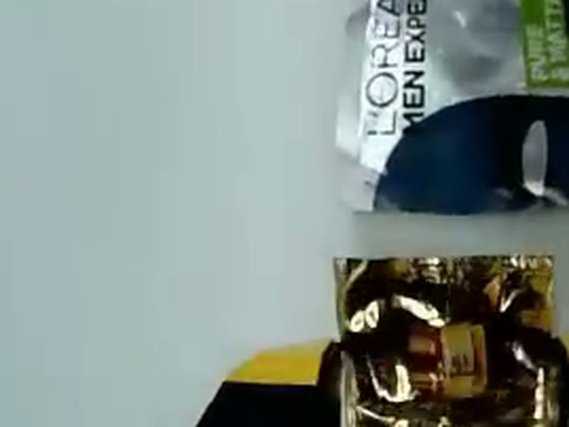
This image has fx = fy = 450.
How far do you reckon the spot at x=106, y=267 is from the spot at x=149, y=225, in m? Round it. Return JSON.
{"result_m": 0.03}

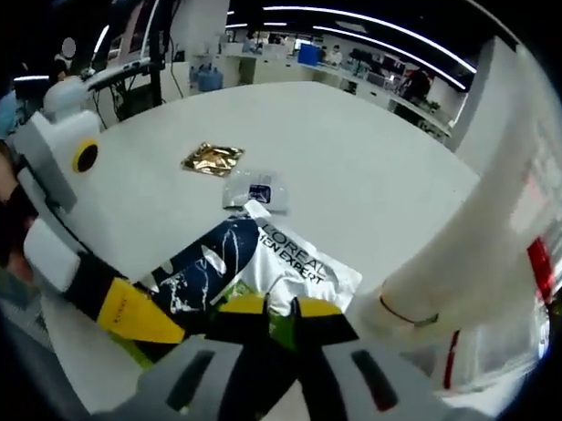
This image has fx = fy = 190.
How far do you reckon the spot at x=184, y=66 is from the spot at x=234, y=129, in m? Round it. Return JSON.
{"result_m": 2.00}

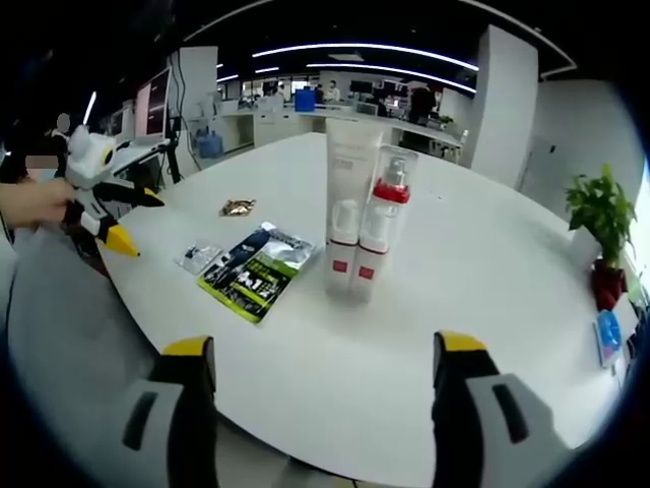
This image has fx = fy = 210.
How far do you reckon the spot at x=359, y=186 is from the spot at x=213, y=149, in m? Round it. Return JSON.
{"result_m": 3.60}

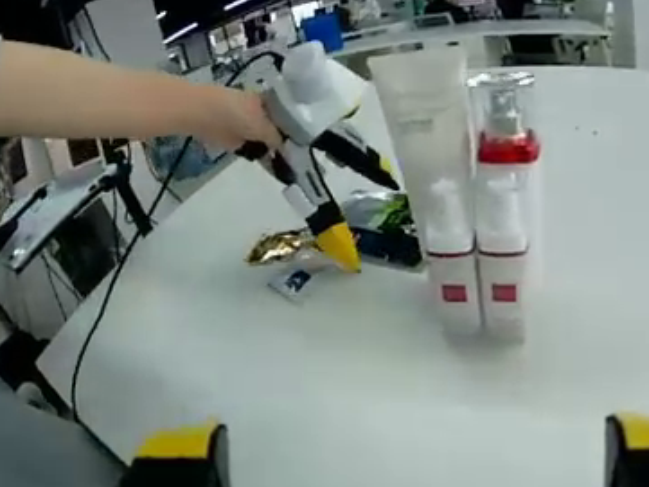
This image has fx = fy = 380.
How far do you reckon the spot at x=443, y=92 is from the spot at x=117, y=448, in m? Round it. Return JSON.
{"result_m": 0.38}

